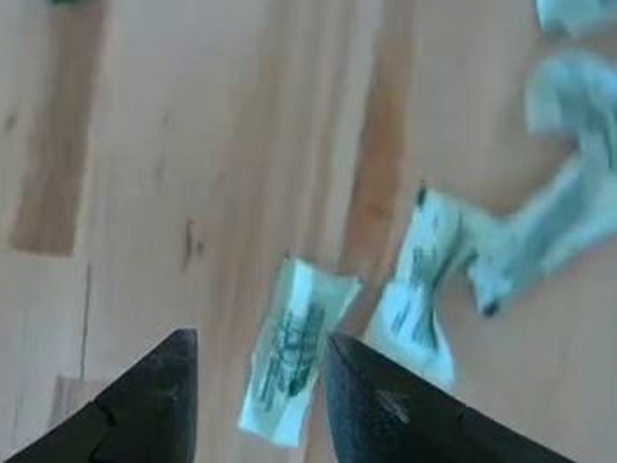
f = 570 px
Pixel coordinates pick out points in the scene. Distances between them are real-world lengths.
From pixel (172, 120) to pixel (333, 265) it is 7.1 cm.
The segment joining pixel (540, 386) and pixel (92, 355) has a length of 15.6 cm.
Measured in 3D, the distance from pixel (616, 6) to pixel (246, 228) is 14.3 cm.
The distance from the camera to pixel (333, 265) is 19.4 cm.
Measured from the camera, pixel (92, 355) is 17.6 cm away.
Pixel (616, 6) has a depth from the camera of 20.9 cm.
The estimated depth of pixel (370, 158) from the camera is 19.5 cm.
